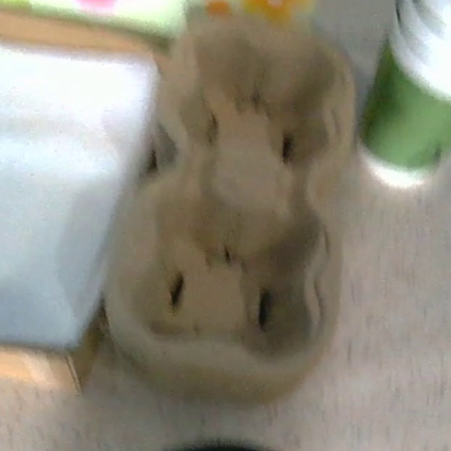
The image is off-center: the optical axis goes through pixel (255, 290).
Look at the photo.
In the camera's frame, with x right, y up, z backward, what is the (x, y, z) position of the two-hole cup carrier in centimeters?
=> (-1.5, 2.6, -29.8)
